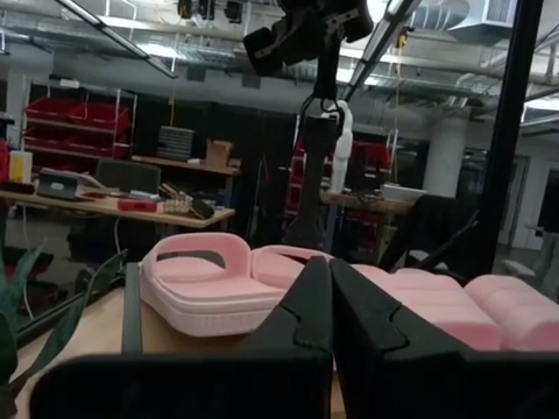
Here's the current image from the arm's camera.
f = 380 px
Which one is closer to the lens, point x=232, y=112 or point x=501, y=171, in this image? point x=501, y=171
What's the length of the vector from point x=178, y=154 to point x=106, y=171 (meters)? 2.32
From where this photo was taken, how far away is point x=106, y=171 (meters)? 2.97
